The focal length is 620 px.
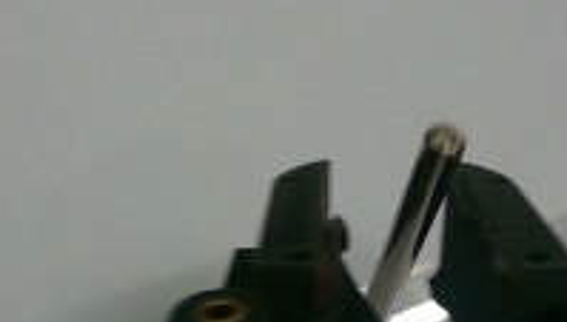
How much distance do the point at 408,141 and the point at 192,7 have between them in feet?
0.312

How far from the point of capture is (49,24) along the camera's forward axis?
0.213 metres

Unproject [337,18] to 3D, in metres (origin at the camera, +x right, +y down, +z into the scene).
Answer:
(0.021, -0.055, 0.241)

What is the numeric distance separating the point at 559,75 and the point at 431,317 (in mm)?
137

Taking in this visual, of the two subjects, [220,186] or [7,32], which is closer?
[220,186]

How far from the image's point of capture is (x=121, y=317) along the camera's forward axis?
5.45 inches

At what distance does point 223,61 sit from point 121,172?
60 mm

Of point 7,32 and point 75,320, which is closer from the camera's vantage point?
point 75,320

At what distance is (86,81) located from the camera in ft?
0.638

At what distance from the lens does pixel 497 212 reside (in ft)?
0.275

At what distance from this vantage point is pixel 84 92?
0.625ft

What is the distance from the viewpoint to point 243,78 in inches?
8.10

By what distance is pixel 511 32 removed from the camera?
0.254m

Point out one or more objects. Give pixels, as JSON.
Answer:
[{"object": "thin upright metal pin", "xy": [425, 198]}]

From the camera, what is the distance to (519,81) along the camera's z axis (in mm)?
228

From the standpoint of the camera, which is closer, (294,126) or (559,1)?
(294,126)

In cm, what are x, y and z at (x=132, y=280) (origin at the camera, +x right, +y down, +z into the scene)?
(-3.5, 2.8, 14.6)

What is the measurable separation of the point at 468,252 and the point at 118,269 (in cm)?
9.2
